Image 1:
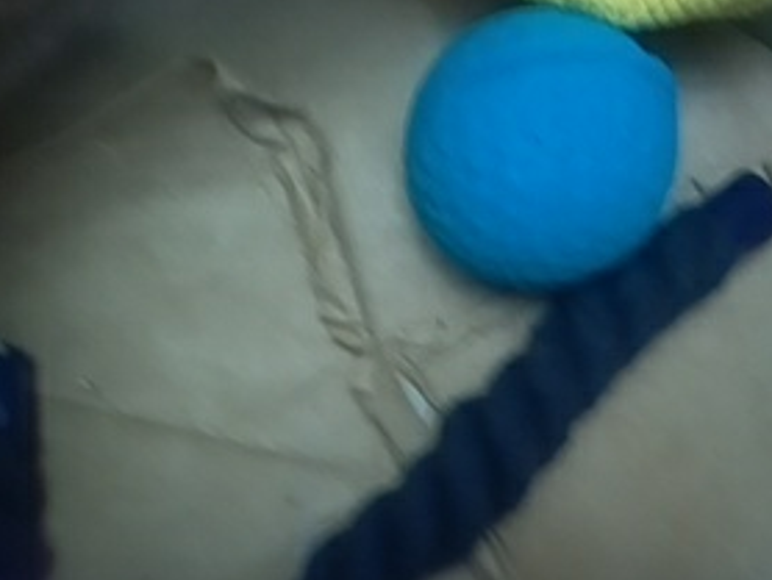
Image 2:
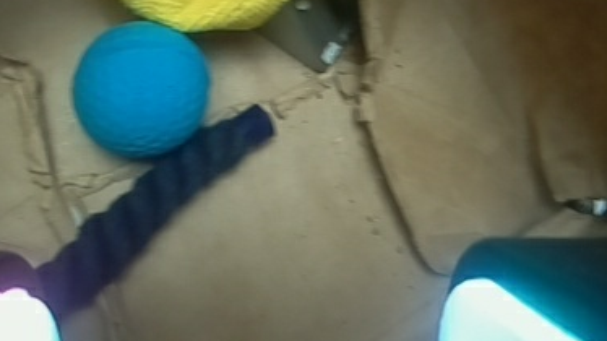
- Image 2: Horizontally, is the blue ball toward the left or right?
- Left
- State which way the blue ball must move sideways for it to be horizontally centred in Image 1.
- Left
